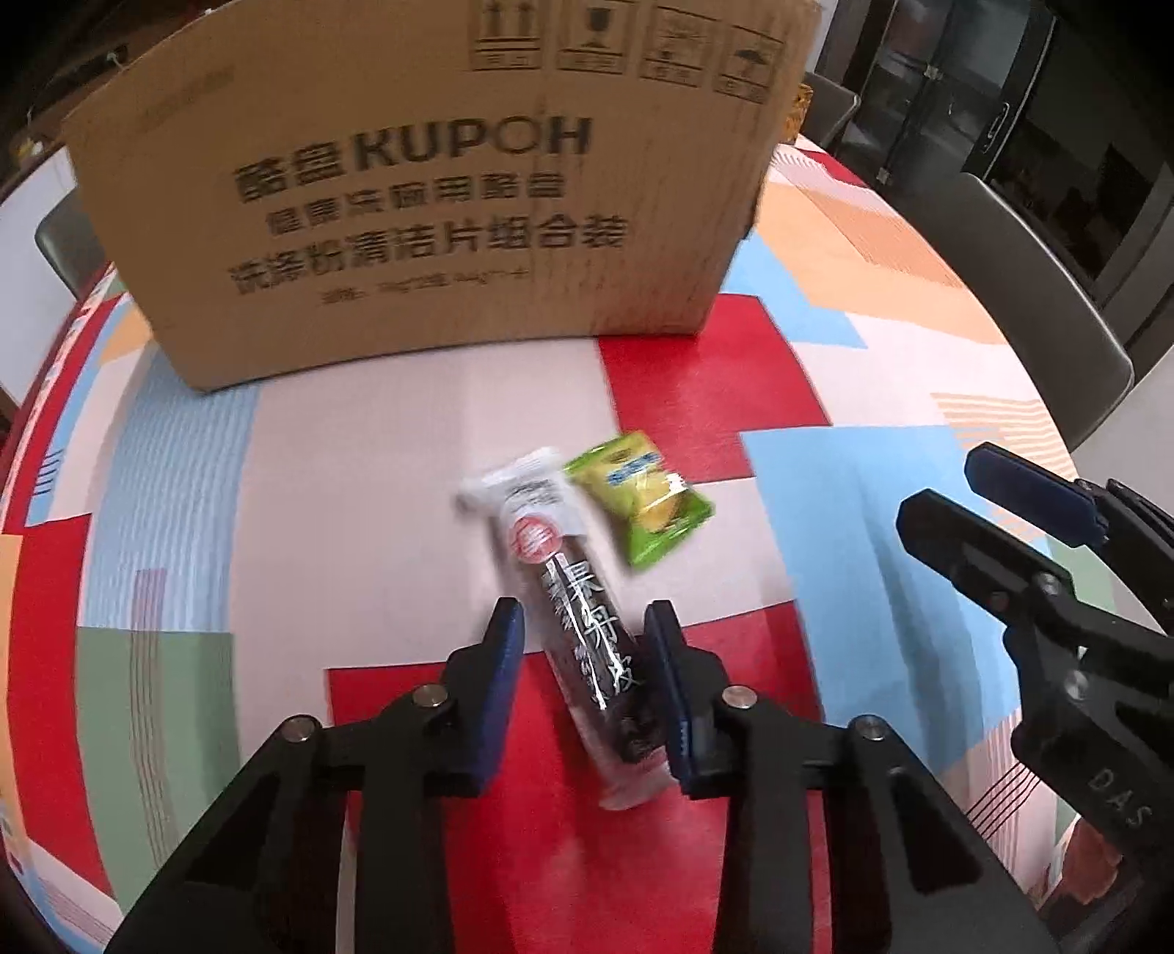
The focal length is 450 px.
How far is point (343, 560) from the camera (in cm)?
12.4
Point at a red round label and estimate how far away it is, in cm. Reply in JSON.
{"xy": [535, 539], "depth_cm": 12.1}
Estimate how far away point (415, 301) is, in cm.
13.6
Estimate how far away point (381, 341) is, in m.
0.15
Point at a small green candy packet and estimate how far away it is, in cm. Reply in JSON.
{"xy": [640, 496], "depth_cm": 12.8}
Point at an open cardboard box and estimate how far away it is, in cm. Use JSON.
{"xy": [434, 191], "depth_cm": 10.0}
